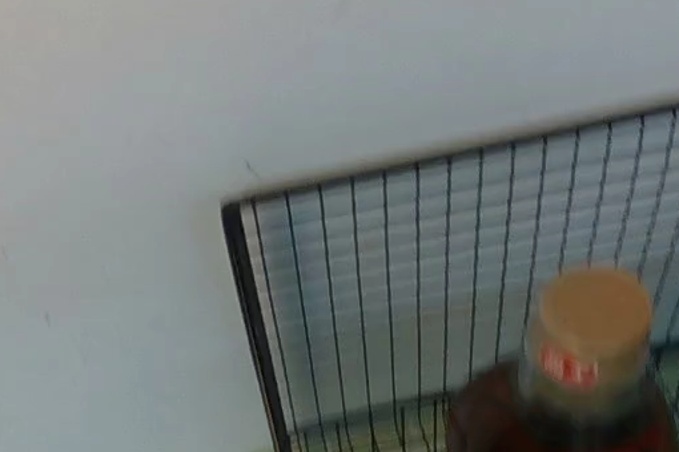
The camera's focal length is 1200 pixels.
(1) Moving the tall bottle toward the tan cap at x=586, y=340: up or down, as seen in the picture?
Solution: Up.
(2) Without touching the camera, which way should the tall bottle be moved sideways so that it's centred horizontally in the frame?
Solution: Left.
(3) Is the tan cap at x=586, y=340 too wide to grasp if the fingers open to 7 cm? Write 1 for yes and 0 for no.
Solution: 0
